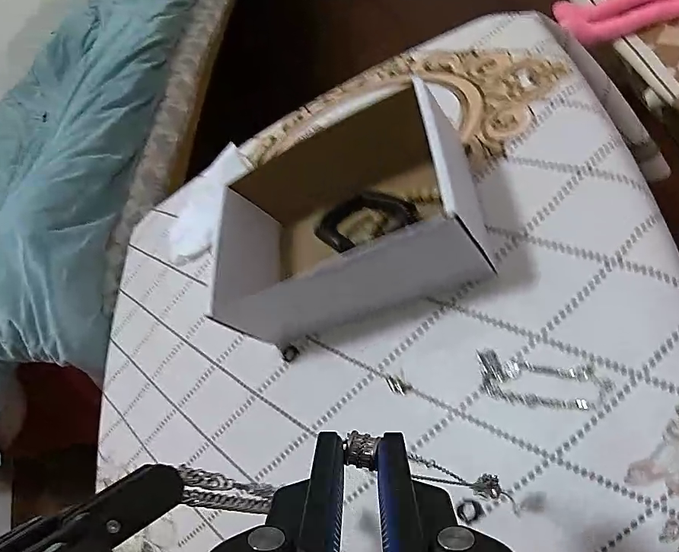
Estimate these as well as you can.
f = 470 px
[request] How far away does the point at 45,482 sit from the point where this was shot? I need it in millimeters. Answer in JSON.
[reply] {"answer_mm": 1391}
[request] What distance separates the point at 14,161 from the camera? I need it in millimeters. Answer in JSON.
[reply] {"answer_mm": 1483}
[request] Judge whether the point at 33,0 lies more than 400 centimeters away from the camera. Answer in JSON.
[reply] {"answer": false}
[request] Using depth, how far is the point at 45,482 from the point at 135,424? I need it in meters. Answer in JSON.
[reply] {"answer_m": 1.441}
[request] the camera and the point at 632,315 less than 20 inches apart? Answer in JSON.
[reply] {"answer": true}
